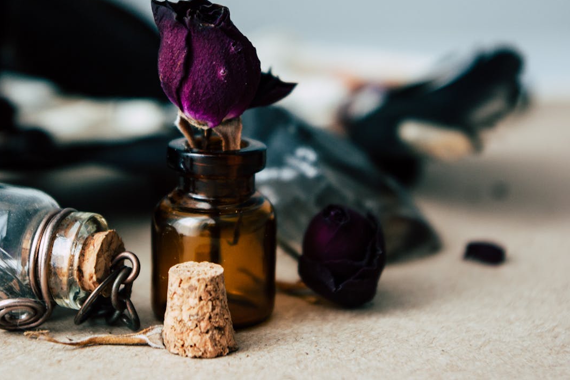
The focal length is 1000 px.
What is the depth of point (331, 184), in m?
0.261
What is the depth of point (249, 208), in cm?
21.0
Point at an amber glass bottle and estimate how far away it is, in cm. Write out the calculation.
Position in the image: (218, 227)
Opposite edges: (203, 151), (237, 325)
Size in the image = sqrt((237 - 203)**2 + (325 - 151)**2) = 177 px
True size ~ 3.7 cm
Depth = focal length * true size / size in the image = 1000 * 3.7 / 177 = 20.9 cm
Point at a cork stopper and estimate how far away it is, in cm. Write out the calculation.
Position in the image: (197, 312)
Opposite edges: (192, 262), (202, 357)
Size in the image = sqrt((202 - 192)**2 + (357 - 262)**2) = 96 px
True size ~ 1.9 cm
Depth = focal length * true size / size in the image = 1000 * 1.9 / 96 = 19.8 cm
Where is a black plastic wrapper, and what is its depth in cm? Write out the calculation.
Position in the image: (331, 181)
Opposite edges: (244, 129), (438, 249)
Size in the image = sqrt((438 - 244)**2 + (249 - 129)**2) = 228 px
True size ~ 6.0 cm
Depth = focal length * true size / size in the image = 1000 * 6.0 / 228 = 26.3 cm
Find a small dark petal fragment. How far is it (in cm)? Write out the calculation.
Position in the image: (484, 252)
Opposite edges: (464, 249), (505, 256)
Size in the image = sqrt((505 - 464)**2 + (256 - 249)**2) = 42 px
True size ~ 1.0 cm
Depth = focal length * true size / size in the image = 1000 * 1.0 / 42 = 23.8 cm
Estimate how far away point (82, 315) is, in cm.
20.5
